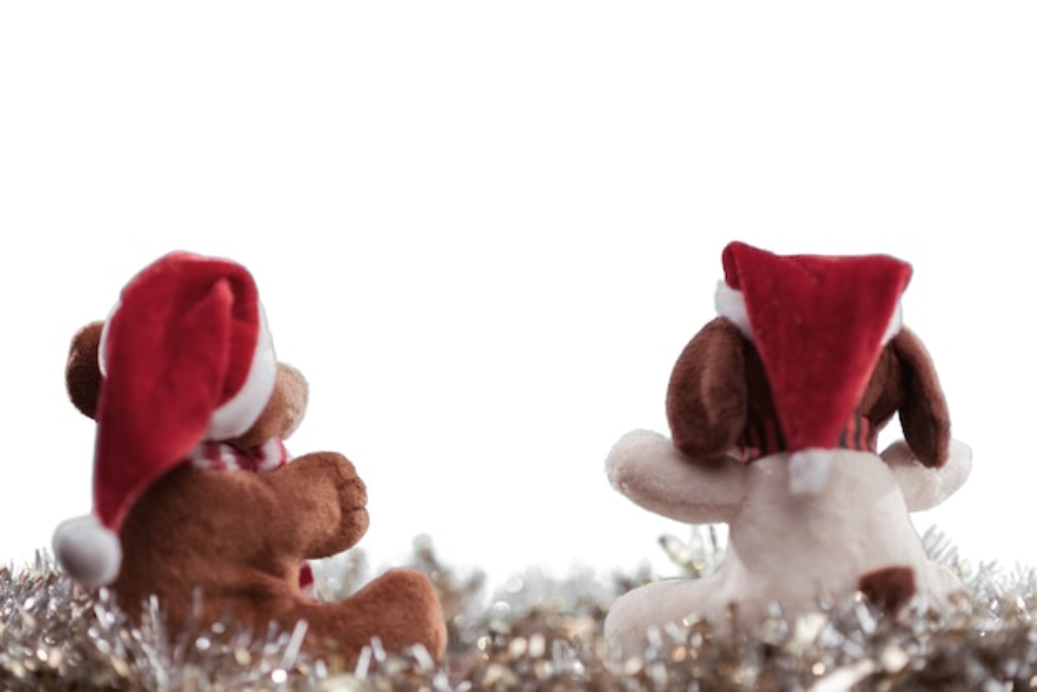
the red santa hat at (168, 391) size along longest axis (cm):
13
the white plush toy est. width (cm):
15
the brown teddy bear at (221, 474) span across (cm):
10
the brown teddy bear at (221, 474) camera range (cm):
74
the white plush toy observed depth (cm):
75
